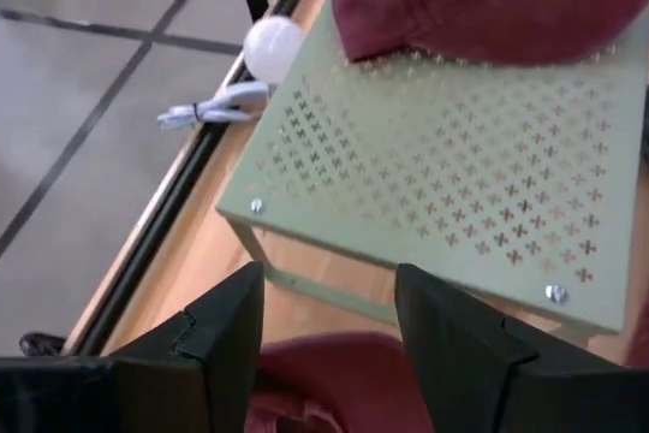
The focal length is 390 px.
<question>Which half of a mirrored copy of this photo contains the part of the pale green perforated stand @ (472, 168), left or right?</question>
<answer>left</answer>
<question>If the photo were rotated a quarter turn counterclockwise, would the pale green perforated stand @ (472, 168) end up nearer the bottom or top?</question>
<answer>top</answer>
